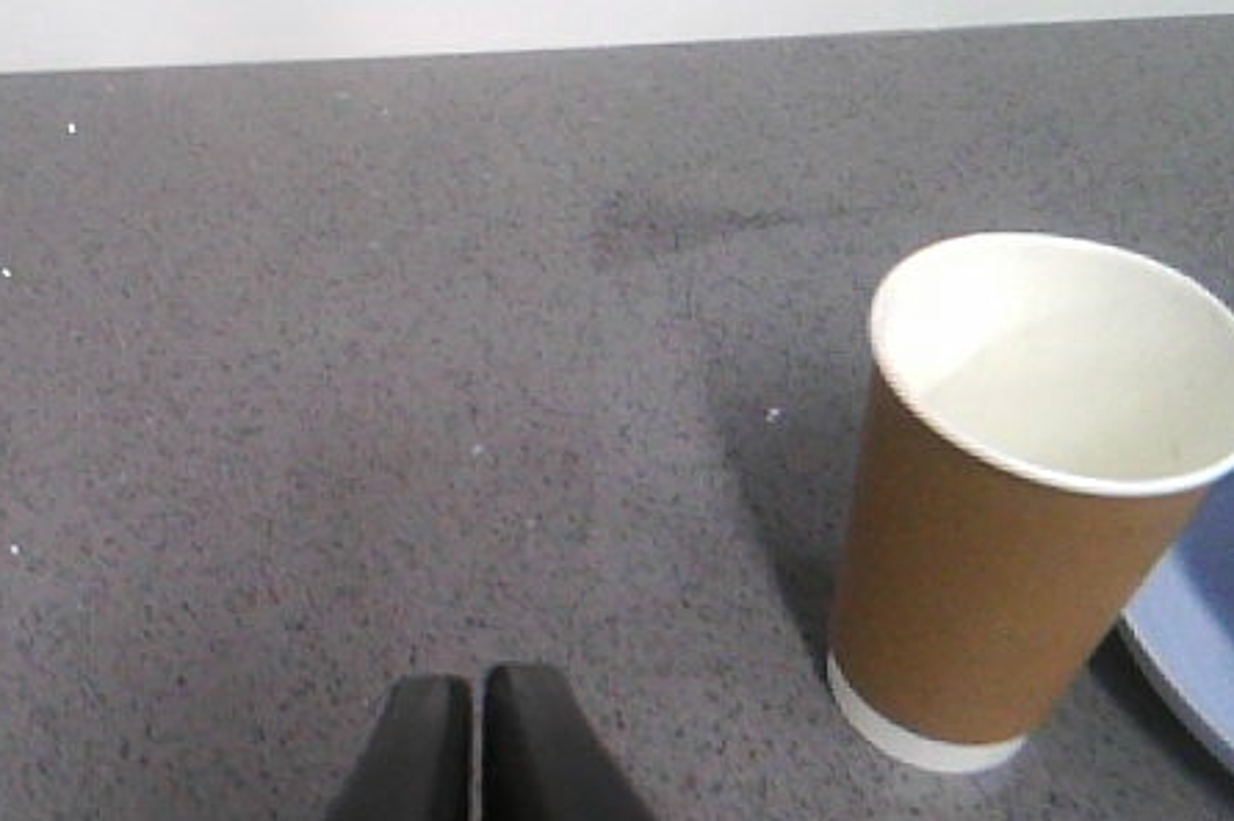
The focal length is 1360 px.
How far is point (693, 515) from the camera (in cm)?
45.2
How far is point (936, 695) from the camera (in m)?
0.357
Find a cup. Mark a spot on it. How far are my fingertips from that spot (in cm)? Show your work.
Where the fingertips would meet: at (472, 754), depth ≈ 12.0 cm
Cup: at (1025, 507), depth ≈ 29.6 cm
Forward = object depth − fingertip depth = 29.6 − 12.0 = 17.6 cm
Right of the fingertips ≈ 11.9 cm
Down from the fingertips ≈ -1.0 cm
Straight-line distance = √(forward² + right² + down²) = √(17.6² + 11.9² + (-1.0)²) = 21.3 cm
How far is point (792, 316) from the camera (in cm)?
53.0
